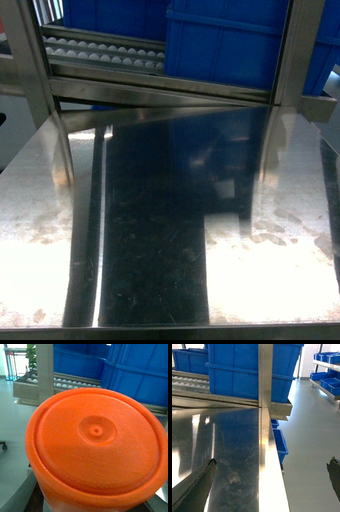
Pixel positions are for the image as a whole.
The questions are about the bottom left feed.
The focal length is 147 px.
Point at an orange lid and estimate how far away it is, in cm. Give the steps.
Pixel: (96, 446)
Endpoints: (72, 389), (125, 510)
Size in pixels = sqrt((125 - 72)^2 + (510 - 389)^2) = 132 px
True size ≈ 5.6 cm
Distance from the camera = focal length * true size / size in pixels = 147 * 5.6 / 132 = 6.2 cm
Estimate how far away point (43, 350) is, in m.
0.548
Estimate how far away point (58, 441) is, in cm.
6.3
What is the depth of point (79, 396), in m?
0.065
